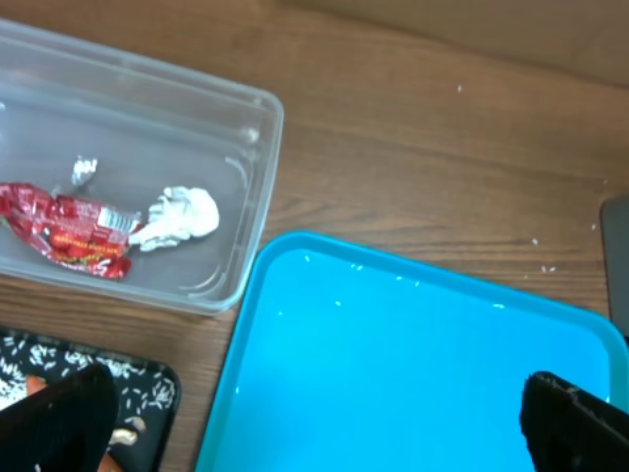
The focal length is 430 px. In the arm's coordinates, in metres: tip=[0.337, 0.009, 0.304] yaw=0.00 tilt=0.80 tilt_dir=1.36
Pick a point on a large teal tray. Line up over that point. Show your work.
Large teal tray: at (388, 349)
Where the gripper would land: (247, 379)
Gap right in the picture ≈ 0.136 m
Gap up in the picture ≈ 0.029 m
Picture right, in the arm's axes = (cos(yaw), sin(yaw)) = (cos(0.00), sin(0.00)) = (1.000, 0.000)
Picture up, in the arm's axes = (-sin(yaw), cos(yaw)) = (0.000, 1.000)
Move = gap right * picture right + gap up * picture up = 0.136 * (1.000, 0.000) + 0.029 * (0.000, 1.000) = (0.136, 0.029) m
Target = tip + move = (0.337, 0.009) + (0.136, 0.029) = (0.473, 0.038) m
Length of the move = sqrt(0.136^2 + 0.029^2) = 0.139 m
Lined up already (within 0.02 m)? 0.139 >= 0.02, so no
